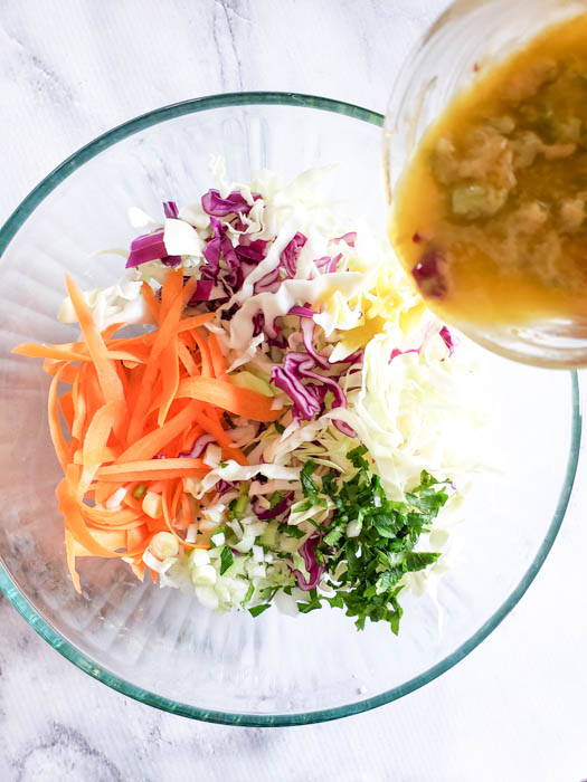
Less than 94 centimetres from the camera: is that where the green herb at pixel (371, 542) is? Answer yes or no.
Answer: Yes.
Where along the depth axis is the shredded red cabbage at pixel (310, 564), counting from the camera? Use cm.
Answer: 50.6 centimetres.
What distance separates the shredded carrot at pixel (136, 423) from the camera? Use cm.
Answer: 49.6 centimetres.
How far off is the orange carrot strip at pixel (155, 358) from whoever took this picture? Use cm.
Answer: 49.5 centimetres.
What's the camera's distance to pixel (323, 369)? Use cm.
Answer: 50.0 centimetres.
Tell me the distance from the camera to the coleslaw mix at pixel (323, 397). Use cm.
Answer: 50.0 centimetres.
